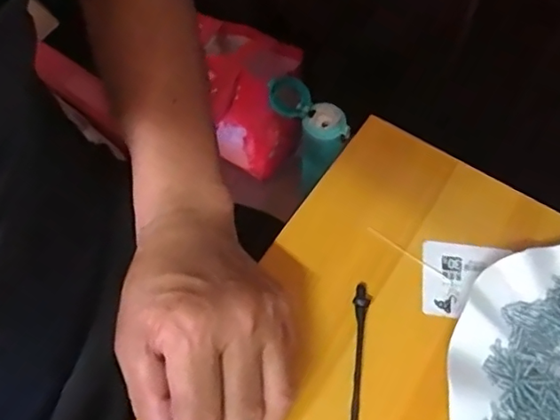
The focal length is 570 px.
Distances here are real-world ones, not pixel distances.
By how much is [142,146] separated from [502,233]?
0.794 feet

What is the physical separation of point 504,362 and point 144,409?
19.9 cm

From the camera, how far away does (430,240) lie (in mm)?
374

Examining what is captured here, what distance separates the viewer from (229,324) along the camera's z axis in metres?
0.281

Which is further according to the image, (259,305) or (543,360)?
(543,360)

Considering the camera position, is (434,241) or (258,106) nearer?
(434,241)

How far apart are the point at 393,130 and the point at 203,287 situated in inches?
7.99

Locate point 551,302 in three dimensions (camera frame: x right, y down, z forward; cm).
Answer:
(16.2, 5.4, 34.1)

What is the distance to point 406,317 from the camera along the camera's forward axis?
355mm

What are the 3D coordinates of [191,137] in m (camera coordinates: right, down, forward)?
(-0.056, -0.047, 0.357)

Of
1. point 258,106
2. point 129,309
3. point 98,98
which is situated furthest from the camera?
point 258,106

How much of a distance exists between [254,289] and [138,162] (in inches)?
4.43

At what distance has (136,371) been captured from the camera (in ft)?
0.999

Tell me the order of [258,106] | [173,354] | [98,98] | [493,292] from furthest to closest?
[258,106] > [98,98] > [493,292] > [173,354]

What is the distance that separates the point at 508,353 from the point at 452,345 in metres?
0.034

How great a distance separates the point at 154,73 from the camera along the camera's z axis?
1.220 feet

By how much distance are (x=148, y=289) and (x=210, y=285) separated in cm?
3.3

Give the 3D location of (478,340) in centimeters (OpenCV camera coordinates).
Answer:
(11.4, 7.4, 33.0)

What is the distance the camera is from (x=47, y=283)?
0.356 m

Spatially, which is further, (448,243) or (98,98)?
(98,98)

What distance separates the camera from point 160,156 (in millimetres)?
349

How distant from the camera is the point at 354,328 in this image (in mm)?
354

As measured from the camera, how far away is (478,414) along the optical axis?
0.315 m
